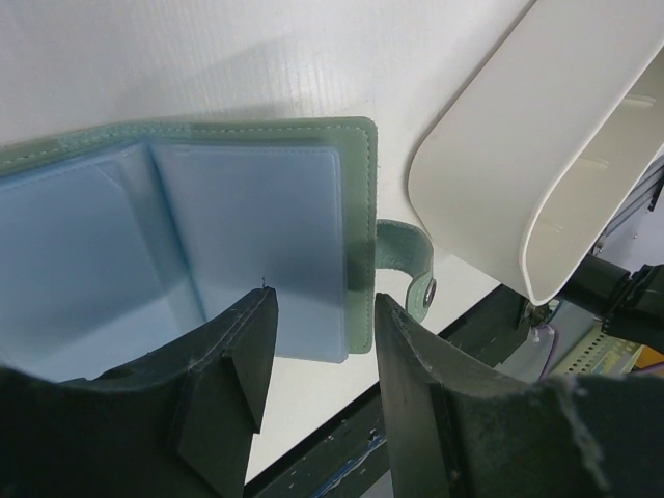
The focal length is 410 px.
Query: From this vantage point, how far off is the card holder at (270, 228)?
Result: around 13.8 centimeters
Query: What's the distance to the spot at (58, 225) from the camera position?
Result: around 12.3 centimeters
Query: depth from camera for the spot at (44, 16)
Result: around 10.8 centimeters
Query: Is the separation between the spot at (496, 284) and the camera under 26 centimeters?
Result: nope
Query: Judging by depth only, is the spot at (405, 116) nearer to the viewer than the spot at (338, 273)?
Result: nope
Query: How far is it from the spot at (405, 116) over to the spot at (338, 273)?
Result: around 11.0 centimeters
